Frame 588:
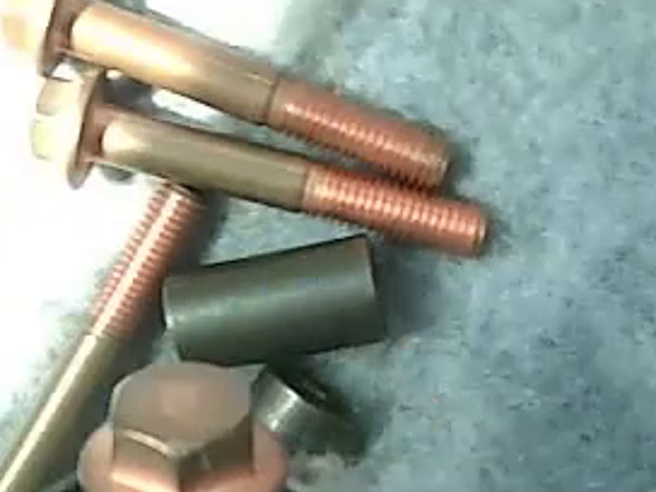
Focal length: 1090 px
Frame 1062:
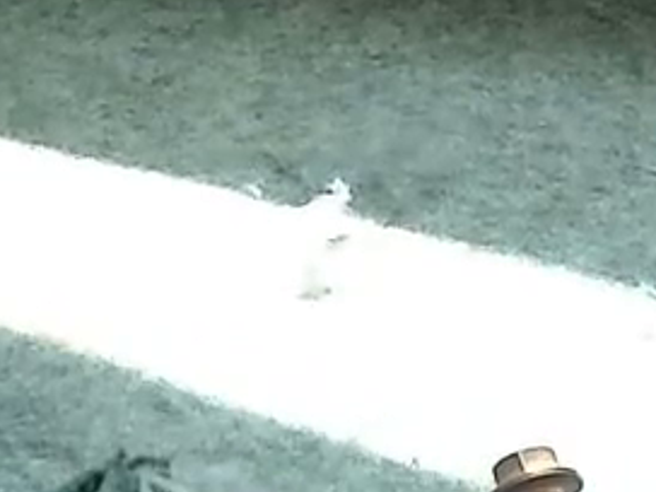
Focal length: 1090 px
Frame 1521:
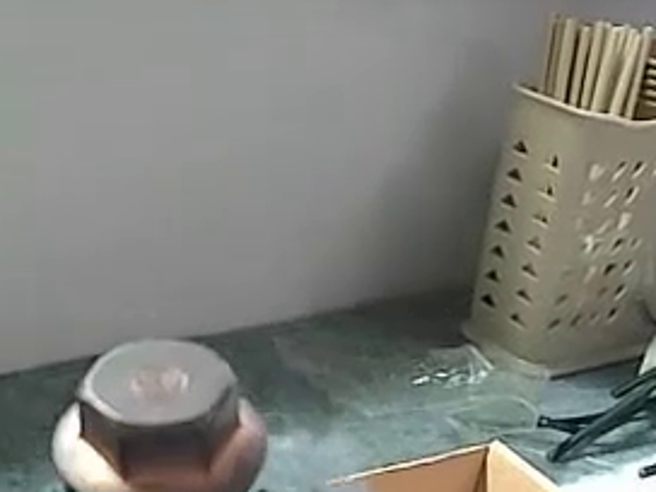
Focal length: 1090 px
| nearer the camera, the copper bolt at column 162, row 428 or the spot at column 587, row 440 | copper bolt at column 162, row 428 |
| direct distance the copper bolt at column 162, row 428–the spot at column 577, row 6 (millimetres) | 636 |
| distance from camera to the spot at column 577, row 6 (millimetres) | 704 |
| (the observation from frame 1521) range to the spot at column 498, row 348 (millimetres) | 656 |
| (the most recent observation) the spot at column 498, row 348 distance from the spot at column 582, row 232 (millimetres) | 86 |
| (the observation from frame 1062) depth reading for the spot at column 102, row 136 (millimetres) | 321 |
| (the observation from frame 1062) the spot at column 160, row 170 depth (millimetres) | 313 |
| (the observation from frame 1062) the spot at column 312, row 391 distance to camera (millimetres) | 262 |
